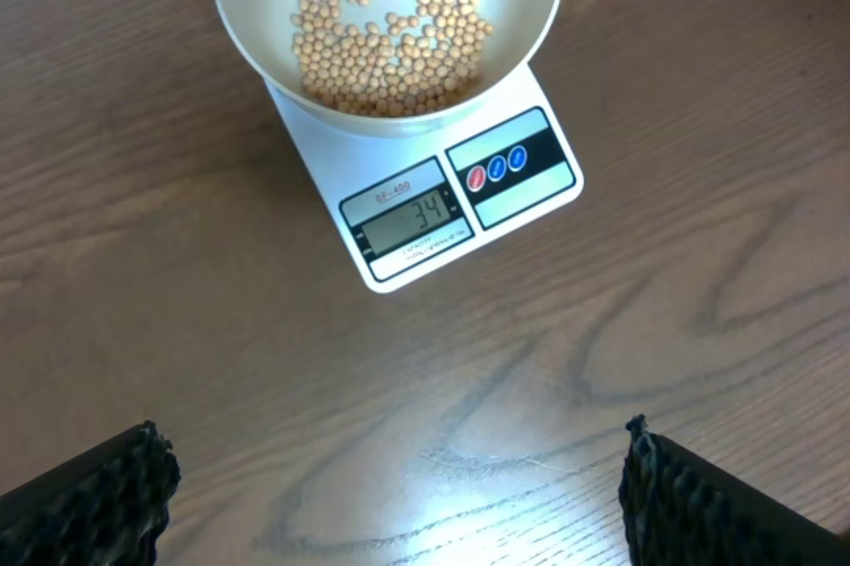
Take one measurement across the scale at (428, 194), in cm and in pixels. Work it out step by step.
Physical size ≈ 14.9 cm
Edges: (321, 193), (536, 85)
Size in pixels = √((536 - 321)² + (193 - 85)²) = 241 px
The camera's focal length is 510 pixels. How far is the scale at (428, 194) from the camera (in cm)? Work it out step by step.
Distance from the camera = focal length · physical size / size in pixels = 510 · 14.9 / 241 = 31.5 cm
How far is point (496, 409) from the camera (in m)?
0.320
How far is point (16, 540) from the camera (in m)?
0.063
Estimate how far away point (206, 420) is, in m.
0.316
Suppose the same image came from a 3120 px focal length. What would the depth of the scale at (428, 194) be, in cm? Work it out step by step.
Distance from the camera = focal length · physical size / size in pixels = 3120 · 14.9 / 241 = 192.9 cm
